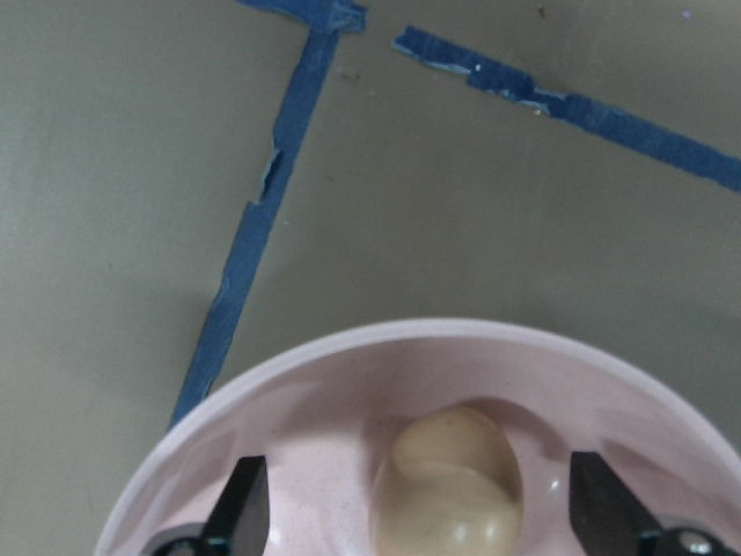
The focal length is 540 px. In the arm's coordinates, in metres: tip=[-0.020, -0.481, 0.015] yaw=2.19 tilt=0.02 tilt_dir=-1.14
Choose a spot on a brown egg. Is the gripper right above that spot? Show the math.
Brown egg: at (446, 487)
Going straight down, the gripper lands at: (415, 471)
Offset right in the image ≈ 0.007 m
Offset up in the image ≈ 0.003 m
Image right, in the arm's axes = (cos(yaw), sin(yaw)) = (cos(2.19), sin(2.19)) = (-0.580, 0.814)
Image up, in the arm's axes = (-sin(yaw), cos(yaw)) = (-0.814, -0.580)
Move = offset right * image right + offset up * image up = 0.007 * (-0.580, 0.814) + 0.003 * (-0.814, -0.580) = (-0.007, 0.004) m
Goal = tip + move = (-0.020, -0.481) + (-0.007, 0.004) = (-0.027, -0.477) m
Distance to move = sqrt((-0.007)^2 + 0.004^2) = 0.008 m
Lined up (within 0.02 m)? 0.008 < 0.02, so yes
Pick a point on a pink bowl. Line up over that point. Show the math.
Pink bowl: at (323, 393)
Going straight down, the gripper lands at: (415, 471)
Offset right in the image ≈ -0.028 m
Offset up in the image ≈ 0.023 m
Image right, in the arm's axes = (cos(yaw), sin(yaw)) = (cos(2.19), sin(2.19)) = (-0.580, 0.814)
Image up, in the arm's axes = (-sin(yaw), cos(yaw)) = (-0.814, -0.580)
Move = offset right * image right + offset up * image up = -0.028 * (-0.580, 0.814) + 0.023 * (-0.814, -0.580) = (-0.002, -0.036) m
Goal = tip + move = (-0.020, -0.481) + (-0.002, -0.036) = (-0.022, -0.517) m
Distance to move = sqrt((-0.002)^2 + (-0.036)^2) = 0.036 m
Already lined up (within 0.02 m)? 0.036 >= 0.02, so no
